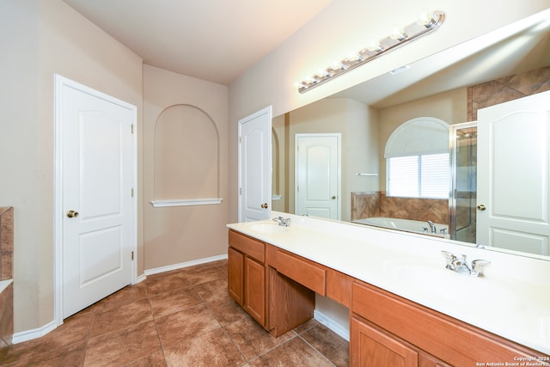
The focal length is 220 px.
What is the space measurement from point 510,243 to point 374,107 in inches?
40.6

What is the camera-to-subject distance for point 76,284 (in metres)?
2.05

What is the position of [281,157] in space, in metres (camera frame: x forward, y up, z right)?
(2.37, 0.27, 0.07)

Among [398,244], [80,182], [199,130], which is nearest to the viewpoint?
[398,244]

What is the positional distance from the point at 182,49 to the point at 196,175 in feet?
5.40

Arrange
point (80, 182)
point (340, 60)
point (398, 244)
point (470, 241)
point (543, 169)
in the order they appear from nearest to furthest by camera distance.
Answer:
point (543, 169) → point (470, 241) → point (398, 244) → point (340, 60) → point (80, 182)

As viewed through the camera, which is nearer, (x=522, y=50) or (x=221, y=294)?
(x=522, y=50)

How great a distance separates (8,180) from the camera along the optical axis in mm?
1691

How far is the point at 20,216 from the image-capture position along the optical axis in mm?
1722

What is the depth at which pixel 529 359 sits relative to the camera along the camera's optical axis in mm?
626

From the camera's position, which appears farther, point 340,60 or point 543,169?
point 340,60

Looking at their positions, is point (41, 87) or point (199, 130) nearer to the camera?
point (41, 87)

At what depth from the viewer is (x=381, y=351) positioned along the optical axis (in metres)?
0.95

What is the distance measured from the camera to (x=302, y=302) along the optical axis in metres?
1.91

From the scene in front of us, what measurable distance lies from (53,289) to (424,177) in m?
2.94

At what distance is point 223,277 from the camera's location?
9.45 feet

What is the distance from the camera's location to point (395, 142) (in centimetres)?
145

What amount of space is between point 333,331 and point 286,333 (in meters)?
0.38

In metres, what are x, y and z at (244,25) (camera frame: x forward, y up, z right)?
(2.16, 1.53, -0.29)

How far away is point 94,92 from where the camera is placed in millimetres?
2180

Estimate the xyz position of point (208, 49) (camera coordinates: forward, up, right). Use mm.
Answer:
(2559, 1530, -760)

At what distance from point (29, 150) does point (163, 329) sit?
1766 mm

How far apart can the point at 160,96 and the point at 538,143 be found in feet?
11.5
